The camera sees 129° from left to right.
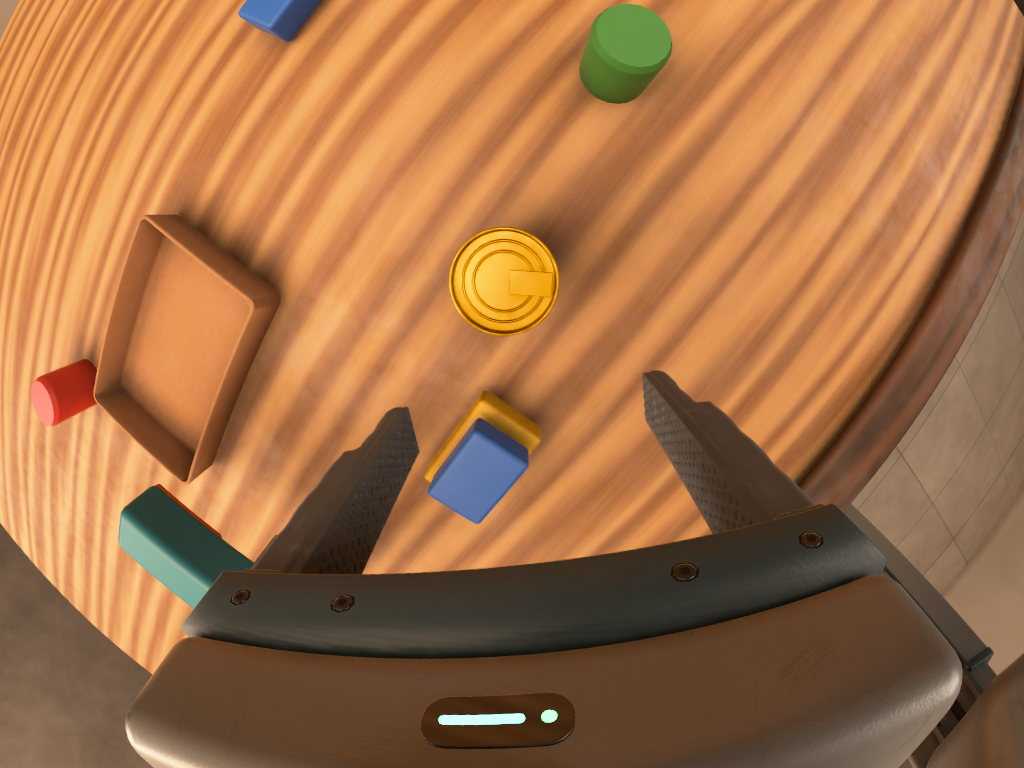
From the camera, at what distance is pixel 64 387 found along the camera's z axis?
0.337 meters

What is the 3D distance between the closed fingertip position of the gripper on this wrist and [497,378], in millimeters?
174

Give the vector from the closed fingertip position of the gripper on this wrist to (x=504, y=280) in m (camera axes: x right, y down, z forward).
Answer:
(-0.011, -0.072, 0.043)

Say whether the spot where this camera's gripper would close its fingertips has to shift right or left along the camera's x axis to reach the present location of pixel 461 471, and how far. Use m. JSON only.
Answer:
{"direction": "left", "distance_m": 0.045}

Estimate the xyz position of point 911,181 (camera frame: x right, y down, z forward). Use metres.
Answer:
(0.404, -0.205, 0.303)

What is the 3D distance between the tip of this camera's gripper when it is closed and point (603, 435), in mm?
201

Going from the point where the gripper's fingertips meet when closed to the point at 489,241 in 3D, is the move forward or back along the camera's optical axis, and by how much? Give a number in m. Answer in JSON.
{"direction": "forward", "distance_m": 0.037}

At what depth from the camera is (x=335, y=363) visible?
0.380 metres

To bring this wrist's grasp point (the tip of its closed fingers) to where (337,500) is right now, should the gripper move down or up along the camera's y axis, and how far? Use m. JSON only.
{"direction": "down", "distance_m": 0.022}

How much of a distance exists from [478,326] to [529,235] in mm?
58

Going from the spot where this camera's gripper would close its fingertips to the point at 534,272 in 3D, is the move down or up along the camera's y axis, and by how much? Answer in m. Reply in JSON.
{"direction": "up", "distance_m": 0.075}

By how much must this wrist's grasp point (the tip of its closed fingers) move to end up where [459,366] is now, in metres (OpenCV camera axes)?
(-0.051, -0.028, 0.170)

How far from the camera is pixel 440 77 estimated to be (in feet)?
1.001

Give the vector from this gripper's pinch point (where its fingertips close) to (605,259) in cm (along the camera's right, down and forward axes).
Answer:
(6.7, -11.2, 13.9)

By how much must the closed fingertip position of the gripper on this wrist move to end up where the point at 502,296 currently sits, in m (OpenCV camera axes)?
(-0.012, -0.063, 0.046)

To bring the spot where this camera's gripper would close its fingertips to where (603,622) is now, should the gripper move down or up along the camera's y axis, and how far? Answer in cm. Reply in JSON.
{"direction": "down", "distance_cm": 2.1}

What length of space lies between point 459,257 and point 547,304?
0.056 meters

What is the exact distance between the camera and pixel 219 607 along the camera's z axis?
6.9 centimetres

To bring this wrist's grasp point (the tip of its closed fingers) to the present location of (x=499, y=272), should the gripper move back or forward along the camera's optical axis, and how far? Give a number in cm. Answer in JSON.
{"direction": "forward", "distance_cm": 4.2}
